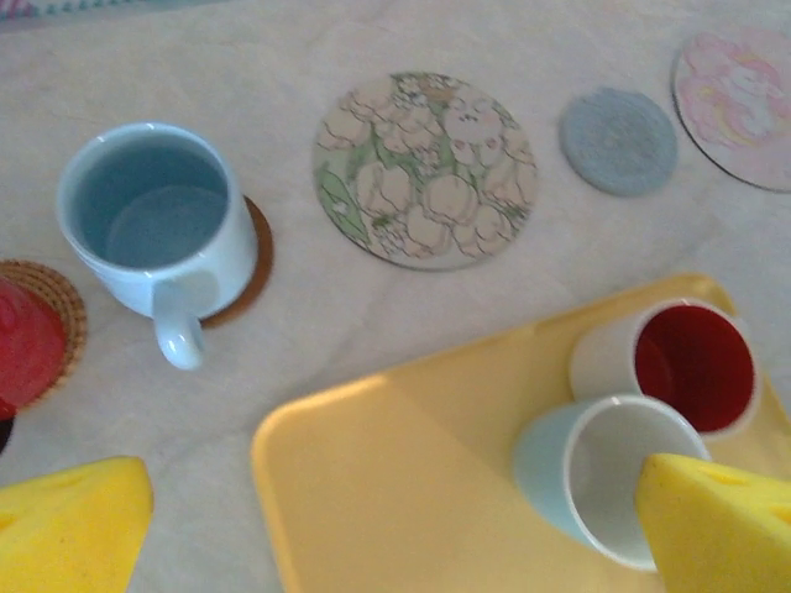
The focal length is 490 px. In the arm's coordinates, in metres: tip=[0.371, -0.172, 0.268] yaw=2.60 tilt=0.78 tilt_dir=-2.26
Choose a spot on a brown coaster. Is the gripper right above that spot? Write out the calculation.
Brown coaster: pixel (256, 251)
Where the gripper would land: (338, 464)
Offset right in the picture: about -0.061 m
Offset up in the picture: about 0.142 m
Picture right, in the arm's axes = (cos(yaw), sin(yaw)) = (cos(2.60), sin(2.60)) = (-0.857, 0.516)
Picture up, in the arm's axes = (-sin(yaw), cos(yaw)) = (-0.516, -0.857)
Move = offset right * picture right + offset up * picture up = -0.061 * (-0.857, 0.516) + 0.142 * (-0.516, -0.857) = (-0.021, -0.153) m
Target = tip + move = (0.371, -0.172) + (-0.021, -0.153) = (0.350, -0.325) m
Length of the move = sqrt((-0.021)^2 + (-0.153)^2) = 0.154 m
Lined up (within 0.02 m)? 0.154 >= 0.02, so no
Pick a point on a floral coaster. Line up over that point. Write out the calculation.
Floral coaster: pixel (427, 169)
Where the gripper would land: (338, 464)
Offset right in the picture: about 0.065 m
Offset up in the picture: about 0.225 m
Picture right, in the arm's axes = (cos(yaw), sin(yaw)) = (cos(2.60), sin(2.60)) = (-0.857, 0.516)
Picture up, in the arm's axes = (-sin(yaw), cos(yaw)) = (-0.516, -0.857)
Move = offset right * picture right + offset up * picture up = 0.065 * (-0.857, 0.516) + 0.225 * (-0.516, -0.857) = (-0.172, -0.159) m
Target = tip + move = (0.371, -0.172) + (-0.172, -0.159) = (0.199, -0.331) m
Length of the move = sqrt((-0.172)^2 + (-0.159)^2) = 0.234 m
Lined up before moving (within 0.02 m)? 0.234 >= 0.02, so no
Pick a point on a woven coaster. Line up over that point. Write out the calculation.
Woven coaster: pixel (73, 318)
Where the gripper would land: (338, 464)
Offset right in the picture: about -0.181 m
Offset up in the picture: about 0.094 m
Picture right, in the arm's axes = (cos(yaw), sin(yaw)) = (cos(2.60), sin(2.60)) = (-0.857, 0.516)
Picture up, in the arm's axes = (-sin(yaw), cos(yaw)) = (-0.516, -0.857)
Move = offset right * picture right + offset up * picture up = -0.181 * (-0.857, 0.516) + 0.094 * (-0.516, -0.857) = (0.107, -0.174) m
Target = tip + move = (0.371, -0.172) + (0.107, -0.174) = (0.478, -0.346) m
Length of the move = sqrt(0.107^2 + (-0.174)^2) = 0.204 m
Lined up before moving (within 0.02 m)? 0.204 >= 0.02, so no
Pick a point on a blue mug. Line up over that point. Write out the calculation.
Blue mug: pixel (151, 220)
Where the gripper would land: (338, 464)
Offset right in the picture: about -0.132 m
Offset up in the picture: about 0.159 m
Picture right, in the arm's axes = (cos(yaw), sin(yaw)) = (cos(2.60), sin(2.60)) = (-0.857, 0.516)
Picture up, in the arm's axes = (-sin(yaw), cos(yaw)) = (-0.516, -0.857)
Move = offset right * picture right + offset up * picture up = -0.132 * (-0.857, 0.516) + 0.159 * (-0.516, -0.857) = (0.031, -0.204) m
Target = tip + move = (0.371, -0.172) + (0.031, -0.204) = (0.402, -0.376) m
Length of the move = sqrt(0.031^2 + (-0.204)^2) = 0.206 m
Lined up before moving (within 0.02 m)? 0.206 >= 0.02, so no
